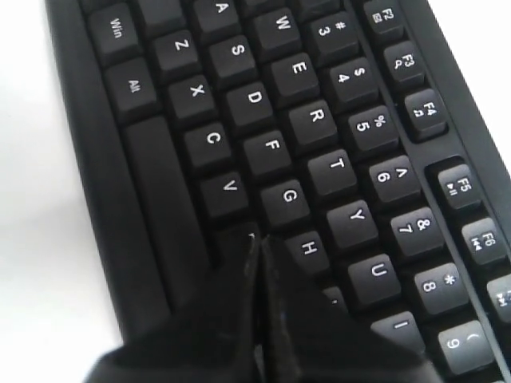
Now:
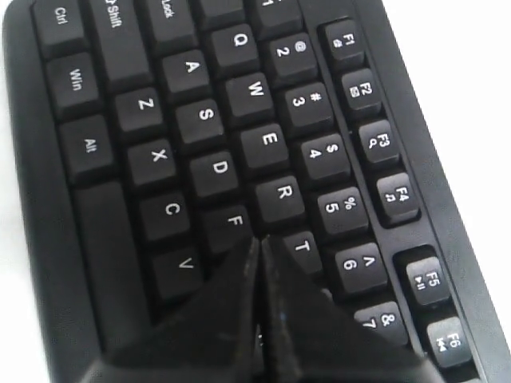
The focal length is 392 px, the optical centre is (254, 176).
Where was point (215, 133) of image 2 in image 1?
[247, 66]
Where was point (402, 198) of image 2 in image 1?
[426, 112]
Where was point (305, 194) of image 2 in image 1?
[334, 117]
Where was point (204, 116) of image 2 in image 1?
[236, 52]
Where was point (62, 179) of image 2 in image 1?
[111, 118]
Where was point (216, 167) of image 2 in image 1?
[250, 97]
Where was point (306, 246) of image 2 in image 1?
[339, 162]
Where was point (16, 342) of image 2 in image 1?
[78, 272]
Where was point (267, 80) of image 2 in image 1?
[291, 14]
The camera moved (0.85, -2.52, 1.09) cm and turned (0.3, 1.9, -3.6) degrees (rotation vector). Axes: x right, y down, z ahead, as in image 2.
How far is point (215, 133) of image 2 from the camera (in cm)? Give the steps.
Same point in image 1: (247, 66)
Lens distortion: small
With the camera's turn undone = (247, 66) rotated by (-0.3, -1.9, 3.6) degrees = (241, 67)
Disparity in y = 67 − 133 = -66 px
Pixels from centre = 67 − 176 = -109 px
Depth = (focal length × move down − pixels from centre × move ahead) ÷ disparity = (392 × (-2.52) − (-109) × 1.09) ÷ (-66) = (-987.84 − (-118.81)) ÷ (-66) = -869.03 ÷ (-66) = 13.2 cm
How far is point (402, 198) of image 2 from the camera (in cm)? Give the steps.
Same point in image 1: (426, 112)
Lens distortion: small
With the camera's turn undone = (426, 112) rotated by (-0.3, -1.9, 3.6) degrees = (414, 125)
Disparity in y = 125 − 198 = -73 px
Pixels from centre = 125 − 176 = -51 px
Depth = (focal length × move down − pixels from centre × move ahead) ÷ disparity = (392 × (-2.52) − (-51) × 1.09) ÷ (-73) = (-987.84 − (-55.59)) ÷ (-73) = -932.25 ÷ (-73) = 12.8 cm
